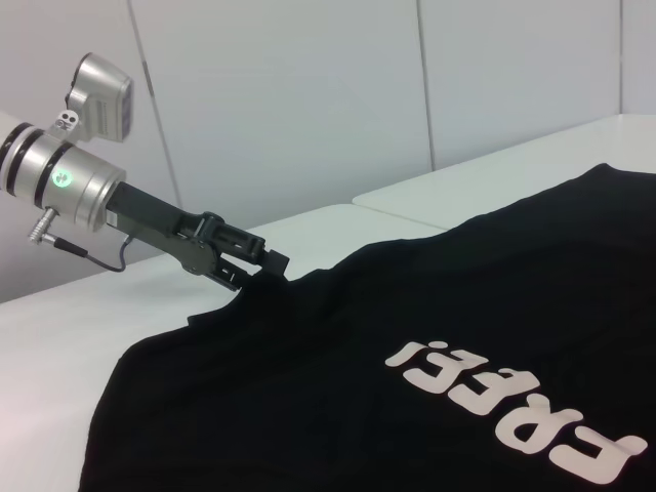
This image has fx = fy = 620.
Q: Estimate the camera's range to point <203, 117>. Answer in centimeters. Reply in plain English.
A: The distance from the camera to point <203, 117> is 83.1 cm.
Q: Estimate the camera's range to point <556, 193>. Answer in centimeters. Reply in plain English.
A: The distance from the camera to point <556, 193> is 72.2 cm.
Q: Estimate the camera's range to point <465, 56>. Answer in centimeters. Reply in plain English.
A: The distance from the camera to point <465, 56> is 94.1 cm.
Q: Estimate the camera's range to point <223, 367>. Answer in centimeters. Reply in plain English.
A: The distance from the camera to point <223, 367> is 45.5 cm.
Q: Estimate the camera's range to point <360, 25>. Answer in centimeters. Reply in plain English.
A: The distance from the camera to point <360, 25> is 86.9 cm.
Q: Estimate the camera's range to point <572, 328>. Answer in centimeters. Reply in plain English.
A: The distance from the camera to point <572, 328> is 43.8 cm.
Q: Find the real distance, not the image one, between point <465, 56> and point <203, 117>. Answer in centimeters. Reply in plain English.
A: distance from point <465, 56> to point <203, 117> is roughly 40.4 cm
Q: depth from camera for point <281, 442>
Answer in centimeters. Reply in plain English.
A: The distance from the camera to point <281, 442> is 36.3 cm.
